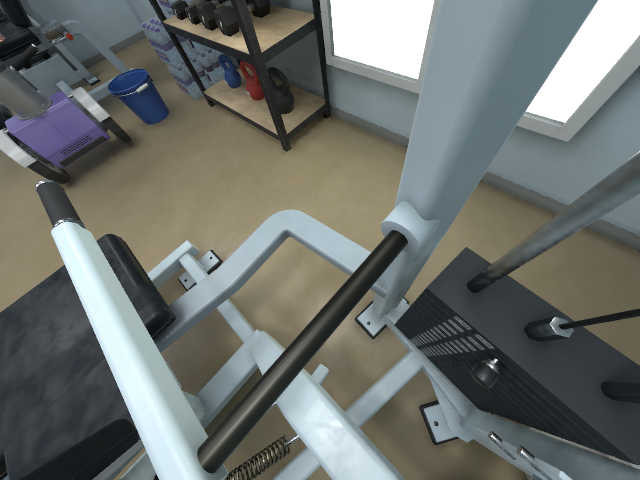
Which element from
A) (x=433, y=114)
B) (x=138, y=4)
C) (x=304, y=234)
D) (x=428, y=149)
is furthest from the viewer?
(x=138, y=4)

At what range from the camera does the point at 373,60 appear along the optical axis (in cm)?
104.9

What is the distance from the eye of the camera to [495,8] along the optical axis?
0.115 metres

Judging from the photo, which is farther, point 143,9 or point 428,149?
point 143,9

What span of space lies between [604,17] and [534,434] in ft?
3.118

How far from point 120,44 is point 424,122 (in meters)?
3.875

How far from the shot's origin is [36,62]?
2.064 m

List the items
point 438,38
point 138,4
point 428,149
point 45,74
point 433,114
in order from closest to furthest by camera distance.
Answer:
point 438,38 → point 433,114 → point 428,149 → point 45,74 → point 138,4

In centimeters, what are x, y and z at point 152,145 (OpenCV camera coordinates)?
(-118.1, -66.7, 164.1)

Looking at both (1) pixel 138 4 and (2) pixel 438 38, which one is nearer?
(2) pixel 438 38

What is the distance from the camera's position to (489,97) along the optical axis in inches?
5.75

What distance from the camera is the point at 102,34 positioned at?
7.997 feet

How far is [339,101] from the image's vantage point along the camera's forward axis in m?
1.385

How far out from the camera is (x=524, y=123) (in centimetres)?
80.9

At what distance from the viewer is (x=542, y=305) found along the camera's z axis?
0.321 metres

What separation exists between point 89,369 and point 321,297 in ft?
2.226

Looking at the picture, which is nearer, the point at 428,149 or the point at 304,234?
the point at 428,149

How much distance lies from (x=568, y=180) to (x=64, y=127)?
2.531 m

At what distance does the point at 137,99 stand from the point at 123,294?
1913 mm

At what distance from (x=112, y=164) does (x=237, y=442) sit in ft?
6.784

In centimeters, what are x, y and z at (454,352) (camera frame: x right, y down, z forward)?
(25.5, 21.3, 44.1)

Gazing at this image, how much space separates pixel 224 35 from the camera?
1118 mm

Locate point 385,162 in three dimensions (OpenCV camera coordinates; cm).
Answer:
(35.2, -41.6, 125.0)
